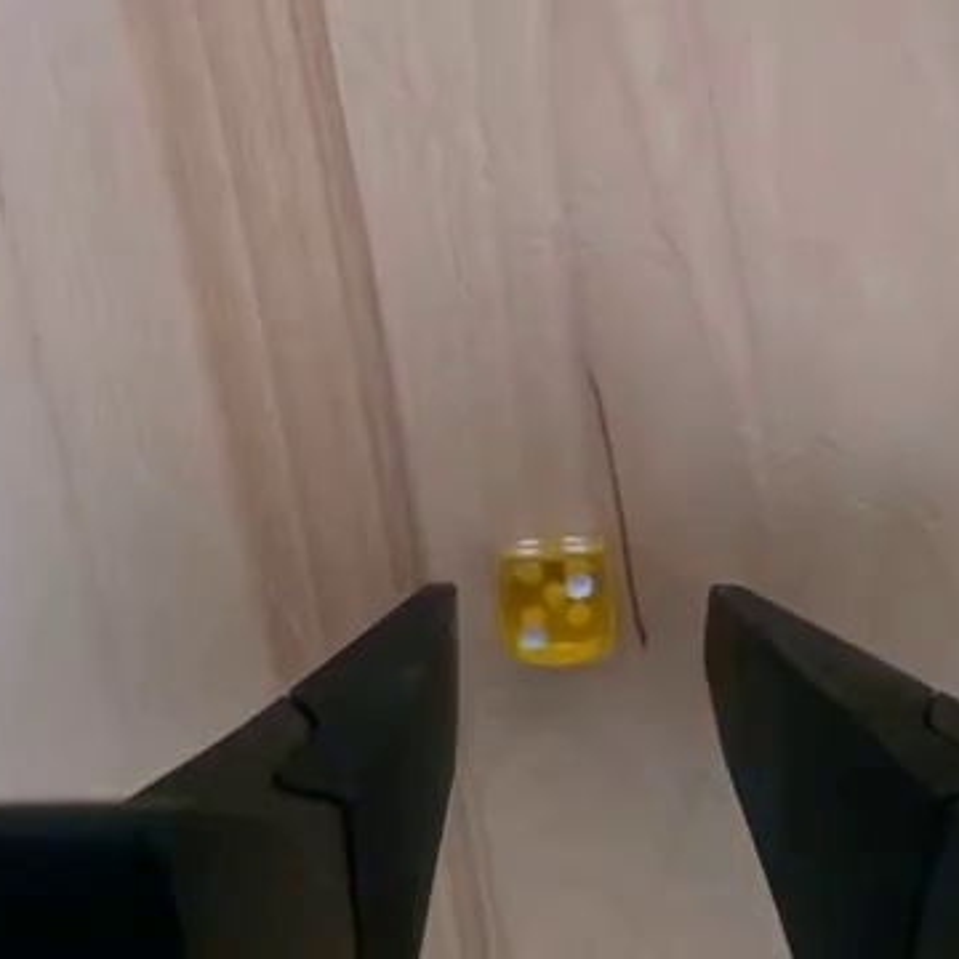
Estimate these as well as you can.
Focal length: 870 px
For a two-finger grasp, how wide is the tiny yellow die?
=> 1.4 centimetres.
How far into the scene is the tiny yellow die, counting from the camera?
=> 10.8 centimetres.
